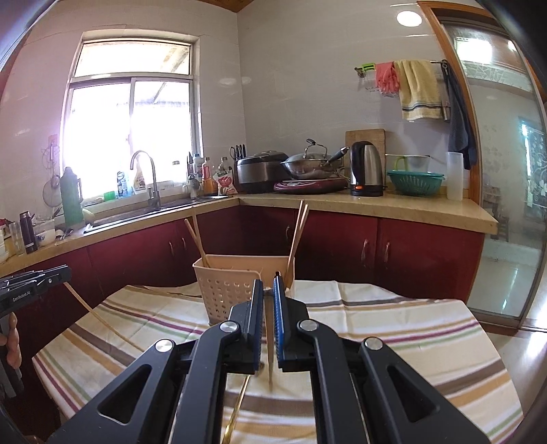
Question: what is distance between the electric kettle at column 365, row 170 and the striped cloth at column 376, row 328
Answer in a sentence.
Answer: The actual distance between the electric kettle at column 365, row 170 and the striped cloth at column 376, row 328 is close to 62.2 cm.

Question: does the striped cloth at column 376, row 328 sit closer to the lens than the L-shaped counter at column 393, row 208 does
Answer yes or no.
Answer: yes

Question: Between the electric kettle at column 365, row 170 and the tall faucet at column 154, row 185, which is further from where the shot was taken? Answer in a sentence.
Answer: As for the tall faucet at column 154, row 185 and the electric kettle at column 365, row 170, the farther away is the tall faucet.

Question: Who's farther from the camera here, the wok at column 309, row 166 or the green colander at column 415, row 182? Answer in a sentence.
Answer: Of the wok at column 309, row 166 and the green colander at column 415, row 182, the more distant from the viewpoint is the wok.

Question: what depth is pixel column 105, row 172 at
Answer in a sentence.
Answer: Relative to the camera, pixel column 105, row 172 sits at a depth of 108.8 cm.

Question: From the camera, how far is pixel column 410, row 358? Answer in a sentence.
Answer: From the lens, pixel column 410, row 358 is about 25.2 cm away.

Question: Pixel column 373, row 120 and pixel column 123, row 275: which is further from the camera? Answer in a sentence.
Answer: Given pixel column 373, row 120 and pixel column 123, row 275, the farther one from the lens is pixel column 373, row 120.

